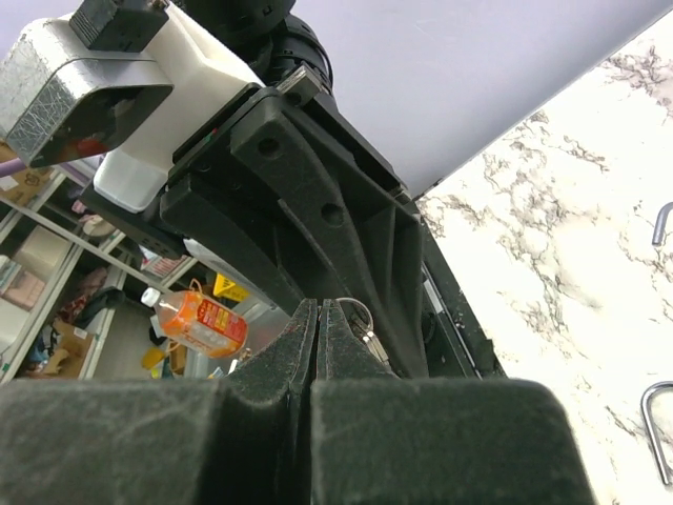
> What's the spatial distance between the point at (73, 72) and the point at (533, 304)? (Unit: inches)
approximately 18.7 in
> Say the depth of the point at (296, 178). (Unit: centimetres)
approximately 14.5 cm
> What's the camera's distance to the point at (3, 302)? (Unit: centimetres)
approximately 187.2 cm
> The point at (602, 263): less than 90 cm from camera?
yes
